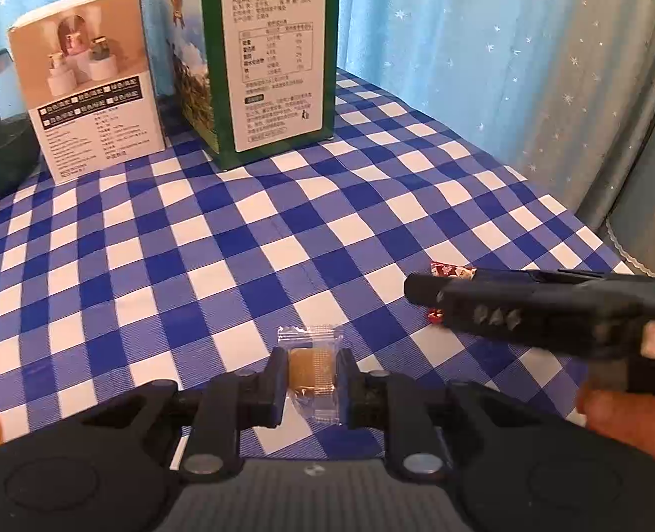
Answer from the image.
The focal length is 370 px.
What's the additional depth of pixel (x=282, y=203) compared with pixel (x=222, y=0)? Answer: About 8.2 centimetres further away.
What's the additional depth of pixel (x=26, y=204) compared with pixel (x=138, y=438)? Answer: About 23.4 centimetres further away.
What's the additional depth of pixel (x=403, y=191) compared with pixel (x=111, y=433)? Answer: About 26.3 centimetres further away.
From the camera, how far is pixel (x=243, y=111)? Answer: That's 30.3 centimetres.
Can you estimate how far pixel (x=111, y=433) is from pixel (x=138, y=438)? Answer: roughly 0.6 centimetres
